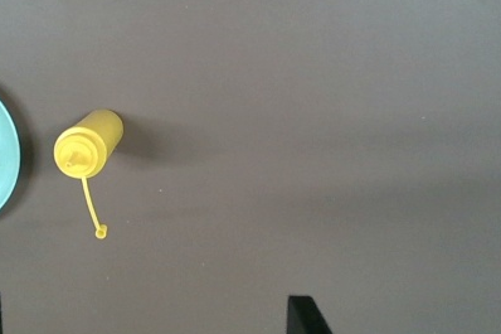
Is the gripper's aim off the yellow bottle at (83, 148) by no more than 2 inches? No.
